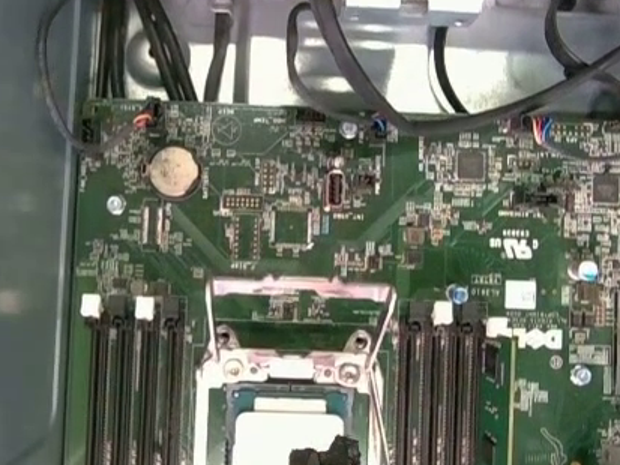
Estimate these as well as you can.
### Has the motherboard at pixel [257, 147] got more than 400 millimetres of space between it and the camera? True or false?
False.

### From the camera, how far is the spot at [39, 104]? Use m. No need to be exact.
Roughly 0.21 metres.

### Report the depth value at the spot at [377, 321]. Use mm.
Roughly 246 millimetres.

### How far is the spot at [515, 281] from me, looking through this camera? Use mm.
Roughly 252 millimetres.

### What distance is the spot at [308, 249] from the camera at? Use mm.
Roughly 247 millimetres.

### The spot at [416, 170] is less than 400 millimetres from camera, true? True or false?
True.

